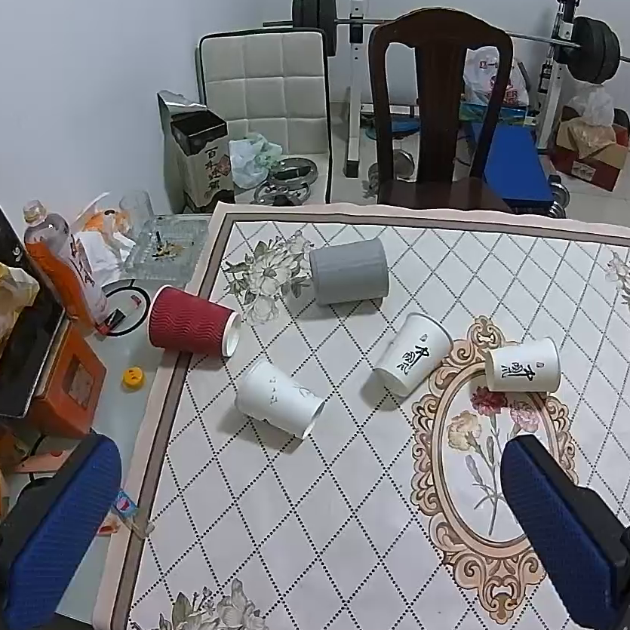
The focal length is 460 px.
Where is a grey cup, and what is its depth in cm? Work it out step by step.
Pixel: (348, 271)
Opposite edges: (311, 277), (387, 266)
Size in the image = √((387 - 311)² + (277 - 266)²) = 77 px
True size ≈ 10.4 cm
Depth = focal length × true size / size in the image = 460 × 10.4 / 77 = 62.1 cm
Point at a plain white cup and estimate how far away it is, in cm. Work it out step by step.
Pixel: (423, 343)
Opposite edges: (385, 385), (437, 322)
Size in the image = √((437 - 385)² + (385 - 322)²) = 82 px
True size ≈ 10.0 cm
Depth = focal length × true size / size in the image = 460 × 10.0 / 82 = 56.1 cm
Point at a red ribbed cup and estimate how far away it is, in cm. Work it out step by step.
Pixel: (184, 323)
Opposite edges: (188, 352), (199, 297)
Size in the image = √((199 - 188)² + (352 - 297)²) = 56 px
True size ≈ 7.4 cm
Depth = focal length × true size / size in the image = 460 × 7.4 / 56 = 60.8 cm
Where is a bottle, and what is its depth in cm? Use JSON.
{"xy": [50, 244], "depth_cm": 54.8}
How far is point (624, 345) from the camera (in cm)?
59.1
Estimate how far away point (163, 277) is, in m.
0.731
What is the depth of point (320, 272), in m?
0.625
